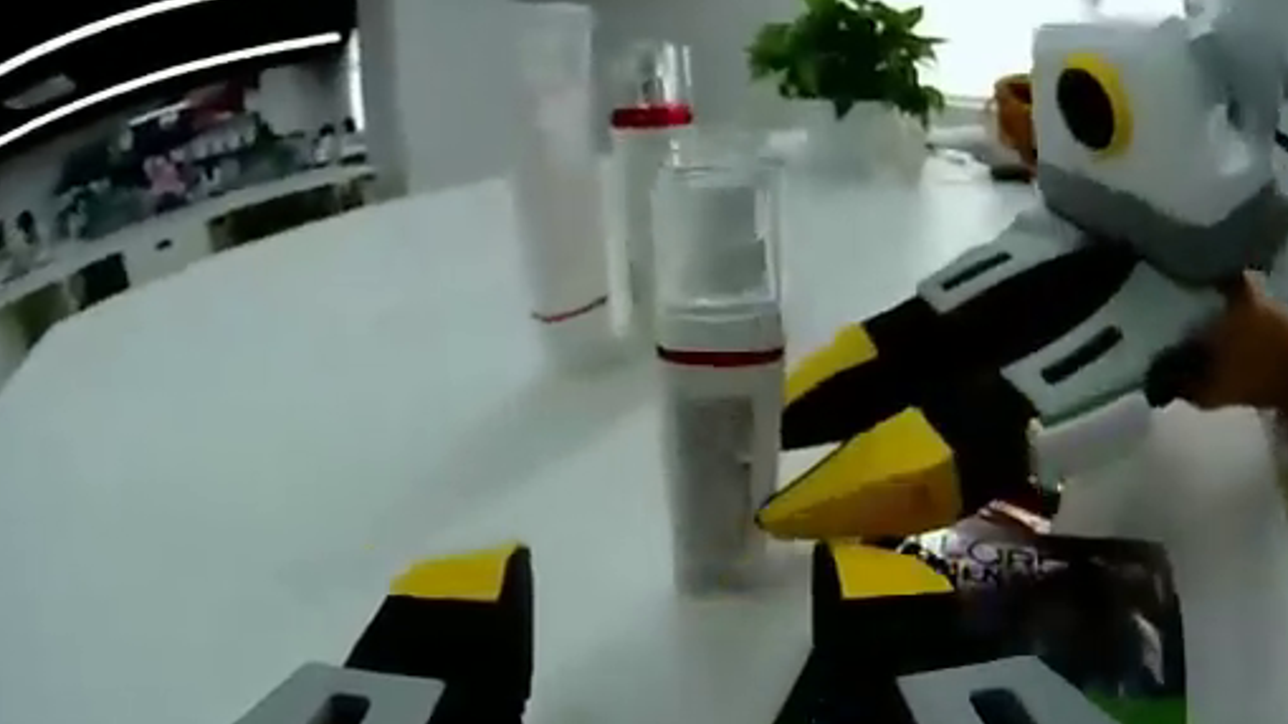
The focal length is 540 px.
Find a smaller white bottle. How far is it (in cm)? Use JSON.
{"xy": [719, 320], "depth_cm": 11.4}
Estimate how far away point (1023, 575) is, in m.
0.123
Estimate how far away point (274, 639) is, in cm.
11.1
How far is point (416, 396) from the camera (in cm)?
25.7
